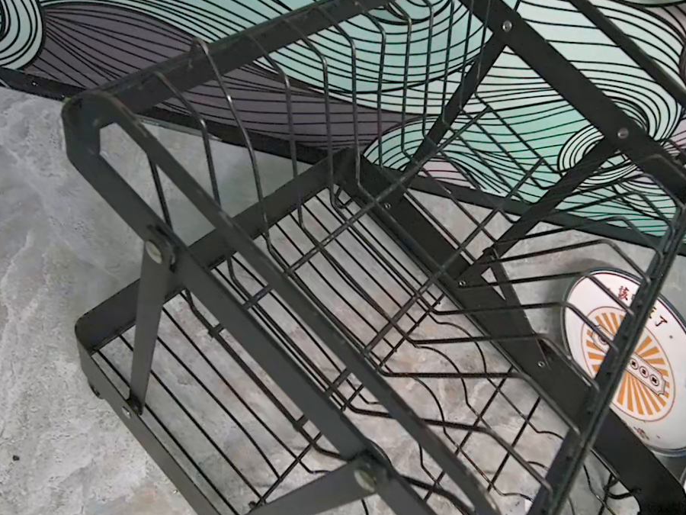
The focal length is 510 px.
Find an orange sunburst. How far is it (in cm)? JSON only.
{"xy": [646, 391], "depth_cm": 55.4}
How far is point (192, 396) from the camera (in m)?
0.38
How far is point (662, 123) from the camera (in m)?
0.57
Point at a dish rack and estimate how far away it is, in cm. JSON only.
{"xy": [463, 484], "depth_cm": 13.1}
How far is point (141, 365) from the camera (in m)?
0.26
